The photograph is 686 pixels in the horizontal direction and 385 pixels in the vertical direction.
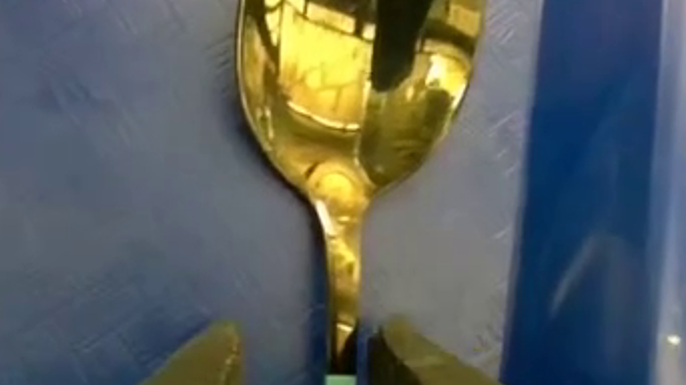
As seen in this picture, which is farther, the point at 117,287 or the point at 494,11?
the point at 494,11

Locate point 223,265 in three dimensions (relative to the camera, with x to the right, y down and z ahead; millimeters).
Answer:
(-20, 12, 106)

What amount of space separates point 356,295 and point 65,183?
0.05m

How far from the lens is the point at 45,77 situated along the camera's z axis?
10.6 cm

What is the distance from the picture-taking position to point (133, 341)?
0.333 feet

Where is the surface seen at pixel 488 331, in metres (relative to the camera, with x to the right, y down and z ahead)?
(0.025, 0.024, 0.116)

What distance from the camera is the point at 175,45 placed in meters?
0.11

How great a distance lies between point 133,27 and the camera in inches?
4.38

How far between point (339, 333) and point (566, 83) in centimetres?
6.1

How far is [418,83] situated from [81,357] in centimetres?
7.2

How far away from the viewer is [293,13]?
11.0 cm

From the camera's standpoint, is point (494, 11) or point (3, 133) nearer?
point (3, 133)

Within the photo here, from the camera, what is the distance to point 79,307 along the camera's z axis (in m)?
0.10

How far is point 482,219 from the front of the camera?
120 mm

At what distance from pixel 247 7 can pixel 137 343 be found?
0.06 m

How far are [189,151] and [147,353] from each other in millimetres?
35

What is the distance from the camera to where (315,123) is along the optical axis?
11.0cm

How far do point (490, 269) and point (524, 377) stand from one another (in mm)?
19

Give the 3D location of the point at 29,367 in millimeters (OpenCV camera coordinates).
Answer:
(-50, 28, 97)

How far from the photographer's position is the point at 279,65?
0.359ft
